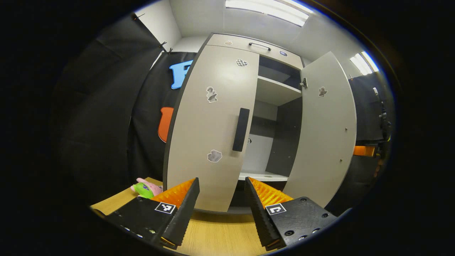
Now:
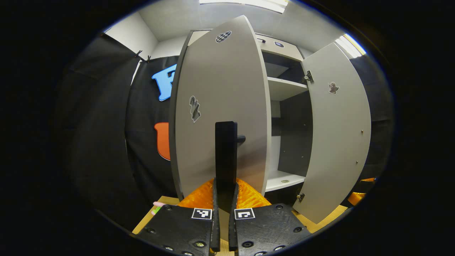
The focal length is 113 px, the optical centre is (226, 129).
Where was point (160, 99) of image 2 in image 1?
[172, 87]
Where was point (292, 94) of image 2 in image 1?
[289, 99]
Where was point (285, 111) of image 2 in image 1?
[281, 115]
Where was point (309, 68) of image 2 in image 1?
[305, 76]
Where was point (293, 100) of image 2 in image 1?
[289, 105]
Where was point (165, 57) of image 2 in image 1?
[184, 51]
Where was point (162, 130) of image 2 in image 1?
[167, 114]
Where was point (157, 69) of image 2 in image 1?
[176, 61]
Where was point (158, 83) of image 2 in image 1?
[173, 73]
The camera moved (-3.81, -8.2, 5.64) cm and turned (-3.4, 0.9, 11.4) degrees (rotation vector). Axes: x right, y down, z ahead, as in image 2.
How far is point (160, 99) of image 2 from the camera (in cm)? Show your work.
In image 1: (172, 87)
Lens distortion: too large to triangulate
Depth ≈ 66.8 cm
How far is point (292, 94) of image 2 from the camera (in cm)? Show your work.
In image 1: (289, 99)
Lens distortion: too large to triangulate
Depth ≈ 43.5 cm
